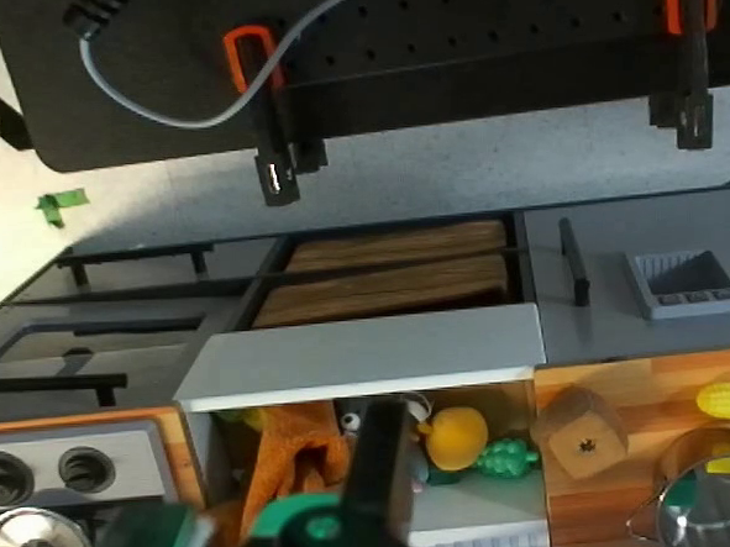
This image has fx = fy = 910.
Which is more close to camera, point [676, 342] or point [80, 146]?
Point [80, 146].
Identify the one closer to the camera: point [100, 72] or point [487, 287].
Point [100, 72].
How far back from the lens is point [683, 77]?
556 mm.
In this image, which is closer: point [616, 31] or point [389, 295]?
Point [616, 31].
